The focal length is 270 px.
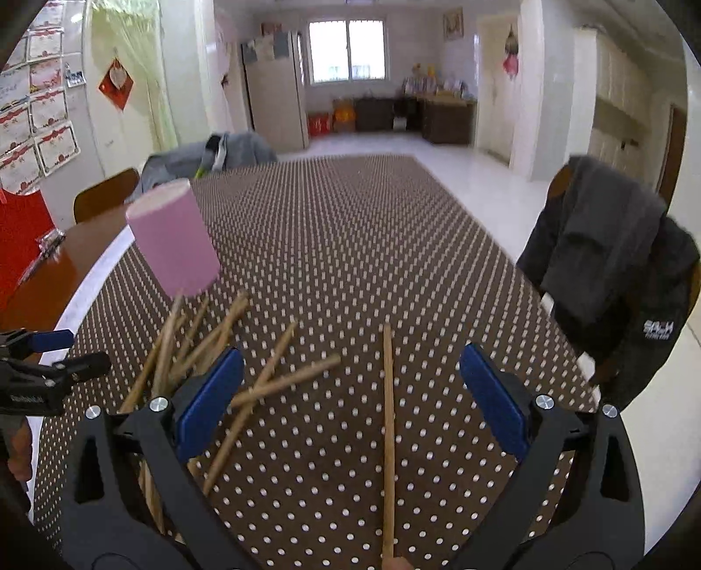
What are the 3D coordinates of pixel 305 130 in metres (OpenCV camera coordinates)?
(-0.608, -1.927, 3.319)

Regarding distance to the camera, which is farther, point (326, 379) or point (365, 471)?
point (326, 379)

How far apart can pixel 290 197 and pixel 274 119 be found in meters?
3.448

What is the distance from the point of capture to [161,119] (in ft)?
5.152

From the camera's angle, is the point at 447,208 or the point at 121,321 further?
the point at 447,208

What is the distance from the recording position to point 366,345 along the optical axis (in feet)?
0.729

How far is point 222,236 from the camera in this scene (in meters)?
0.361

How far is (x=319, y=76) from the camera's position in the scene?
3849mm

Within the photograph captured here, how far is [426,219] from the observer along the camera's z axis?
375mm

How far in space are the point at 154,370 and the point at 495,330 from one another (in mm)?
313

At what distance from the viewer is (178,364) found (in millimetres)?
189

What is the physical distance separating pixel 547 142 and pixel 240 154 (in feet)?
10.310

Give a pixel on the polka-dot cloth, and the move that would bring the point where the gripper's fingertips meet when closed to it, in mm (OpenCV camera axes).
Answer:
(351, 246), offset (0, -68, 200)

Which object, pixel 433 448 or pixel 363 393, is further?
pixel 363 393

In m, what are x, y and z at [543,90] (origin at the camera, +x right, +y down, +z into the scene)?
(2.027, -1.899, 1.811)

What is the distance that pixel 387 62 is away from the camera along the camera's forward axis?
147.07 inches

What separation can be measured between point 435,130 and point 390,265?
382.9 centimetres

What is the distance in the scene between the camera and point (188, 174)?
2.282 feet
